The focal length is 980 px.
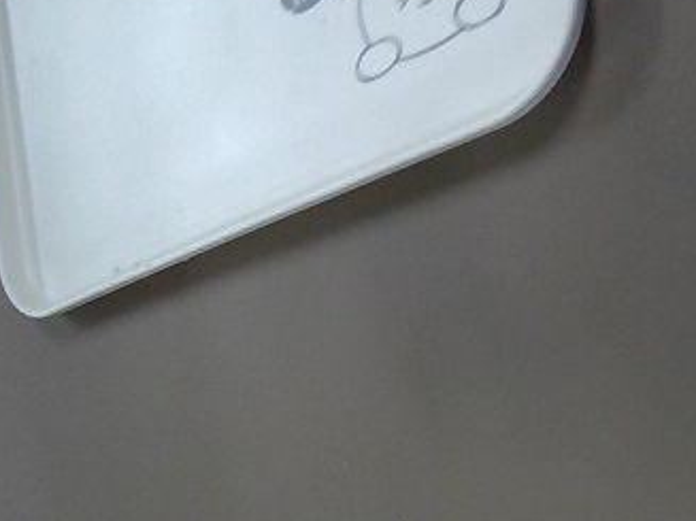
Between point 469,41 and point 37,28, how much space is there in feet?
0.799

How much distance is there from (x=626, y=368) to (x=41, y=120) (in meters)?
0.311

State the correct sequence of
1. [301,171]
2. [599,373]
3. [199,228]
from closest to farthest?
1. [599,373]
2. [301,171]
3. [199,228]

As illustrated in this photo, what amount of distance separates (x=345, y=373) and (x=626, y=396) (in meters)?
0.108

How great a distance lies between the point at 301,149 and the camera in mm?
374

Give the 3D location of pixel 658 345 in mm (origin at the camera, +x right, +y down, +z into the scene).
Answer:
(92, 25, 285)

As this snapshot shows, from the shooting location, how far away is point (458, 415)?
0.327m

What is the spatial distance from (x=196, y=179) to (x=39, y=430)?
15.6 cm

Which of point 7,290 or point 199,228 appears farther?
point 7,290

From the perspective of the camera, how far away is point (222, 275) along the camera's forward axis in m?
0.400

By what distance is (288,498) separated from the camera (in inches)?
14.68

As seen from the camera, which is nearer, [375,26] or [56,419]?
[375,26]

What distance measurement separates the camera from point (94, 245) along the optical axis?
450 mm

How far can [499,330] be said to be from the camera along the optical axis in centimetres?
32.0

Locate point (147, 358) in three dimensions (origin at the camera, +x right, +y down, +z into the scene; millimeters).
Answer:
(-86, 42, 424)

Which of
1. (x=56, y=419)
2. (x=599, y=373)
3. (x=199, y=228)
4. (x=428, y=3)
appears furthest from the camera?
(x=56, y=419)

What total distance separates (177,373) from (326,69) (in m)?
0.141

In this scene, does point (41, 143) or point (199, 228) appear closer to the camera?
point (199, 228)

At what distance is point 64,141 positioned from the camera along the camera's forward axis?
46.6cm

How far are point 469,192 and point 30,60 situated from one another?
256 mm

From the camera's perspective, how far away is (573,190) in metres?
0.306

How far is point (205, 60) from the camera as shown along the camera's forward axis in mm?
410

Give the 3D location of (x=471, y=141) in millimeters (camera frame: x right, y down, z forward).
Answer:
(41, -40, 331)
